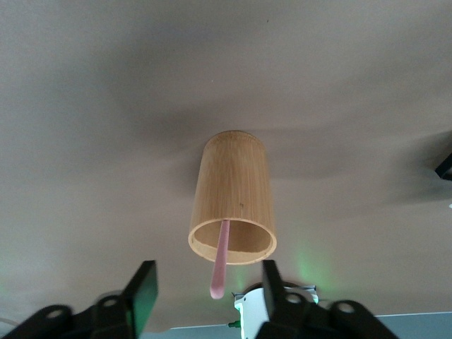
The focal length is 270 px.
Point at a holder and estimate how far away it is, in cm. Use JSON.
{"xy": [233, 200], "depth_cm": 24.9}
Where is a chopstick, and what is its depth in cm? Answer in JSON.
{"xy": [219, 260], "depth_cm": 19.6}
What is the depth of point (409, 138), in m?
0.322
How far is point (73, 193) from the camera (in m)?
0.411
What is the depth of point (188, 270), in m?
0.564
